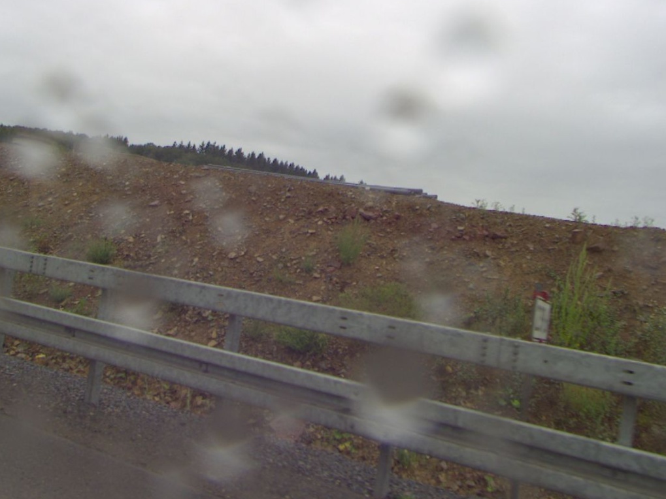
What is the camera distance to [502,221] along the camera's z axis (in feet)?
41.3

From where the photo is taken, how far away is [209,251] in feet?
41.9

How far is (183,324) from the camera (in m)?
11.0

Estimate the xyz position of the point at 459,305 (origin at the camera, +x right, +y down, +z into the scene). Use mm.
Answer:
(2027, 875, 10800)

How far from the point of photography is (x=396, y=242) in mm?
12532

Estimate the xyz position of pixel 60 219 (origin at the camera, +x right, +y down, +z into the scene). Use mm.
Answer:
(-6555, -695, 14900)

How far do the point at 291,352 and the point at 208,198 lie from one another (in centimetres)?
575

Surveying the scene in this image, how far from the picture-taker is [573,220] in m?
12.6

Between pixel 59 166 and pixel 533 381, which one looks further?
pixel 59 166

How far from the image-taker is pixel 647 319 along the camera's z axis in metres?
10.00

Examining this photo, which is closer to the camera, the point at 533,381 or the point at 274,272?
the point at 533,381

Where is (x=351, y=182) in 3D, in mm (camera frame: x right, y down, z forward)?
(394, -1520, 15246)

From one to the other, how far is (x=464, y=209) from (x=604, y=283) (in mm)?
3220

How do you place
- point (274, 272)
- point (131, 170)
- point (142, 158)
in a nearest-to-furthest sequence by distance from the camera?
1. point (274, 272)
2. point (131, 170)
3. point (142, 158)

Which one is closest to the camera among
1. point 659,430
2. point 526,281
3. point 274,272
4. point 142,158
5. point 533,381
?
point 533,381

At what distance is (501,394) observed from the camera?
29.4 ft

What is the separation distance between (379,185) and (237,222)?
3.40 m

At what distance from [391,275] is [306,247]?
1.91m

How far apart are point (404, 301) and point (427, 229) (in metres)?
2.29

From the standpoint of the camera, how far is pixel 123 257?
12.6m

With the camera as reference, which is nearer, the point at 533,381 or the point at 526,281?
the point at 533,381

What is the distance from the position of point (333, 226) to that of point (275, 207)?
1.62 metres

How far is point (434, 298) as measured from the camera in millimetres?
10705
